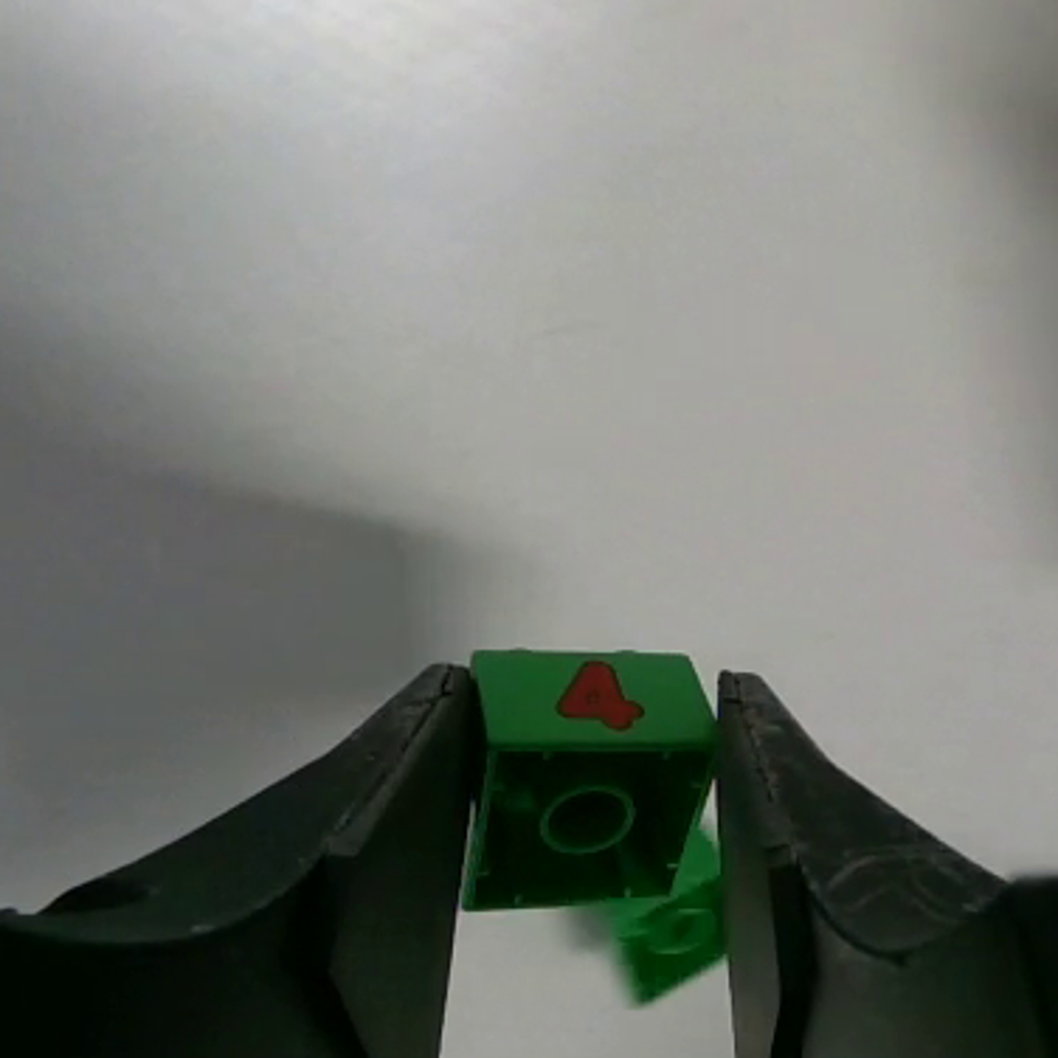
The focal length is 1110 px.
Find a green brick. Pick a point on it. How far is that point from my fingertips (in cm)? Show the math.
Where the fingertips would meet: pixel (594, 695), depth ≈ 14.9 cm
Green brick: pixel (595, 783), depth ≈ 14.0 cm
Forward = object depth - fingertip depth = 14.0 - 14.9 = -0.9 cm
Right of the fingertips ≈ 0.0 cm
Down from the fingertips ≈ 1.0 cm
Straight-line distance = √(forward² + right² + down²) = √((-0.9)² + 0.0² + 1.0²) = 1.3 cm
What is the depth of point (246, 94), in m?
0.162
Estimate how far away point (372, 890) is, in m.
0.092
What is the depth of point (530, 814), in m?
0.142
